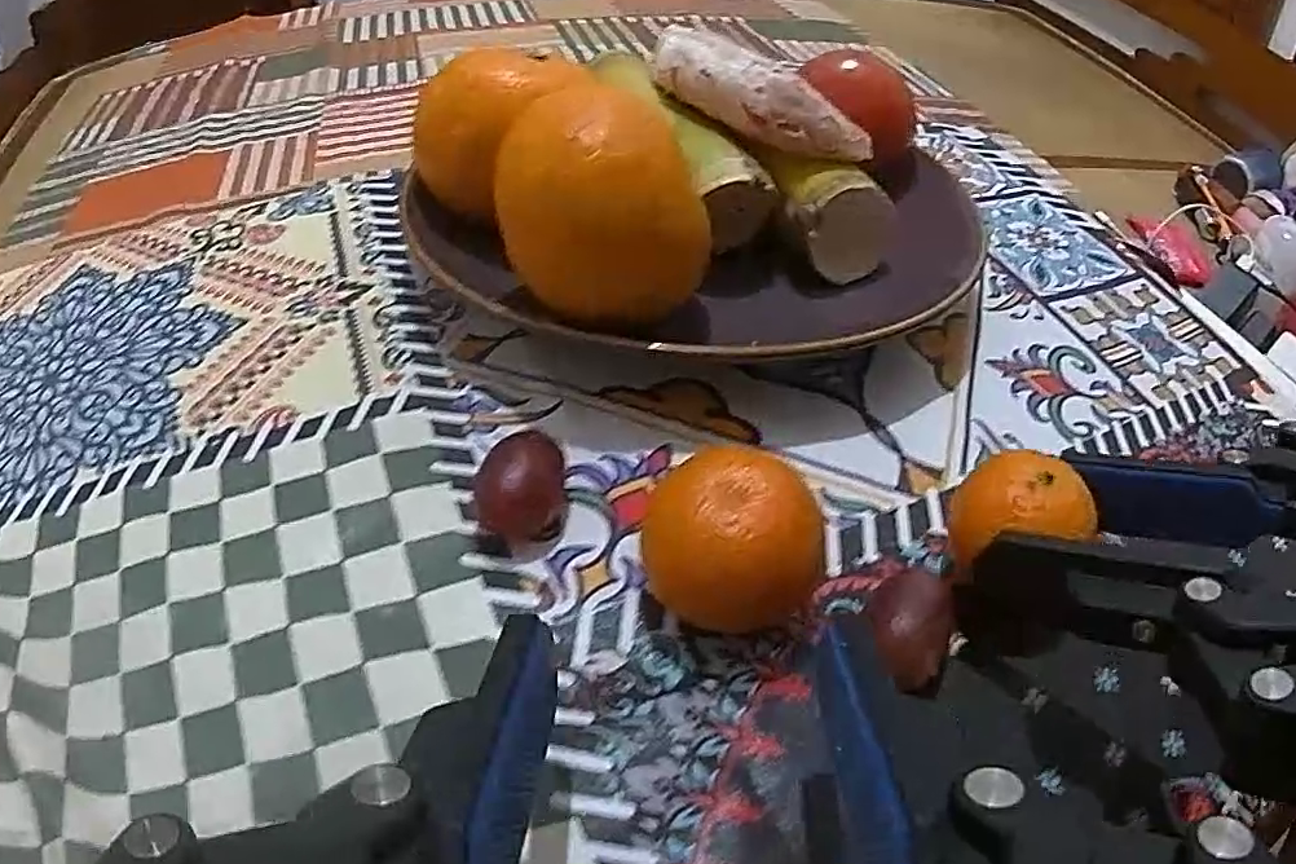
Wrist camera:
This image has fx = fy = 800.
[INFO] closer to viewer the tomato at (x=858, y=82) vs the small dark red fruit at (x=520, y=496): small dark red fruit
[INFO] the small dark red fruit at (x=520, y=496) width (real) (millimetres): 20
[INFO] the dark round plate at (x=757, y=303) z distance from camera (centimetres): 23.3
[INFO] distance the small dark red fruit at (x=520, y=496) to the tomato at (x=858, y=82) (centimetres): 19.5
